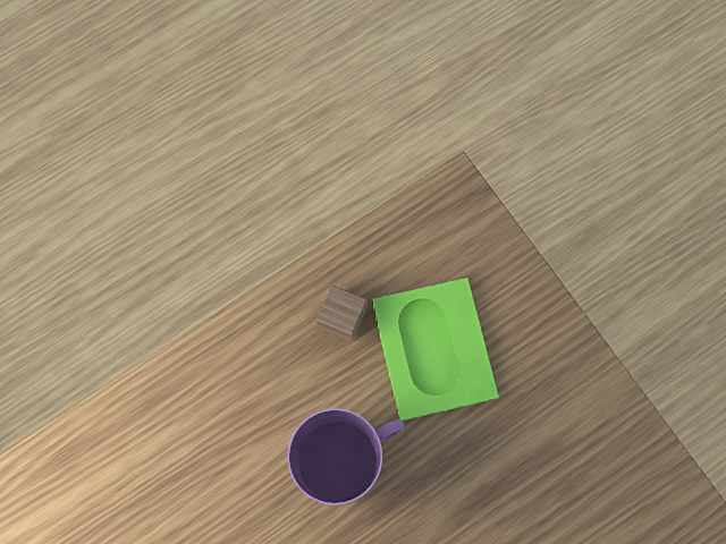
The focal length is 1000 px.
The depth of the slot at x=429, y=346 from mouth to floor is 0.009 m.
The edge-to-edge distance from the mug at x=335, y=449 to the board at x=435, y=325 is 0.020 m.
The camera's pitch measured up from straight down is 13°.
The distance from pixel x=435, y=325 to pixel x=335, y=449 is 0.162 m.
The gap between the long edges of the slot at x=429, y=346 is 0.051 m.
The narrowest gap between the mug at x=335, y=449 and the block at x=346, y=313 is 0.081 m.
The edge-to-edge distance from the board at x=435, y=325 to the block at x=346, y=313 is 0.006 m.
